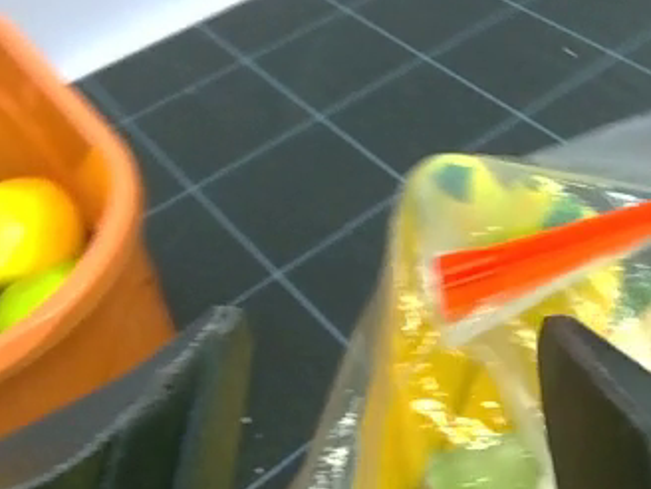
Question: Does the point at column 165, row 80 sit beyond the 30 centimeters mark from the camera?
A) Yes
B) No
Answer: A

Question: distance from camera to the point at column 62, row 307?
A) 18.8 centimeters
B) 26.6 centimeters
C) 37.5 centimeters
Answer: B

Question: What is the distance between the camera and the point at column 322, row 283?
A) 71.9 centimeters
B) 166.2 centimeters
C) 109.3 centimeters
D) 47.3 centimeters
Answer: D

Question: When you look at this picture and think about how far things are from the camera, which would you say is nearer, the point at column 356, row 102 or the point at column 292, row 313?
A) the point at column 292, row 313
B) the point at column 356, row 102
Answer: A

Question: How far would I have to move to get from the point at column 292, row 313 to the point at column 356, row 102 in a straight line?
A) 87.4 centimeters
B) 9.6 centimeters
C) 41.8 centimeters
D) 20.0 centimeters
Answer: D

